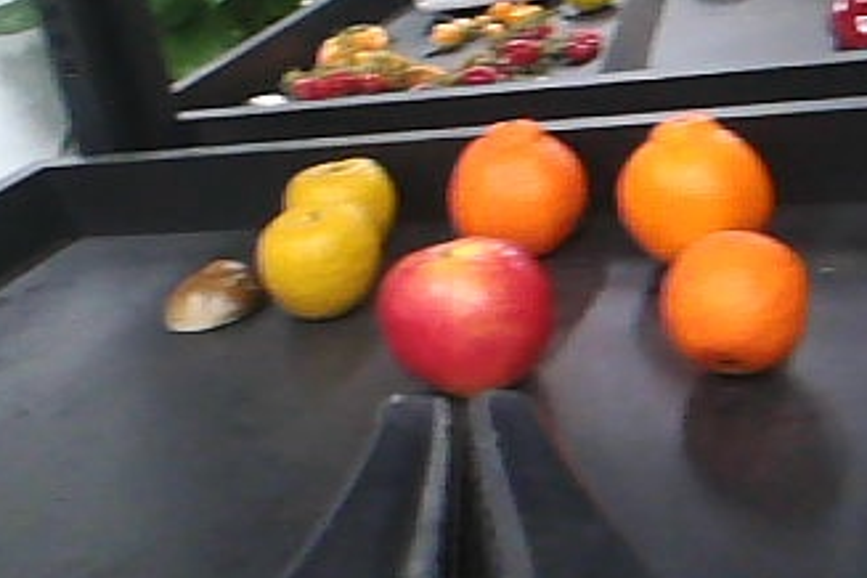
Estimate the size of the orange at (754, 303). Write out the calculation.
True size ~ 7.5 cm
Endpoints: (661, 303), (807, 303)
Size in pixels = 807 - 661 = 146 px
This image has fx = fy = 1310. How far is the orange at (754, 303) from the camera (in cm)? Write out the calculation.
Depth = focal length * true size / size in pixels = 1310 * 7.5 / 146 = 67.3 cm
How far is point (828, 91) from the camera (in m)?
0.986
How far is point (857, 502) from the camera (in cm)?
58.7
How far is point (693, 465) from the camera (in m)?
0.642
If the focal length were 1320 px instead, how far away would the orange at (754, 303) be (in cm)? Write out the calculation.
Depth = focal length * true size / size in pixels = 1320 * 7.5 / 146 = 67.8 cm
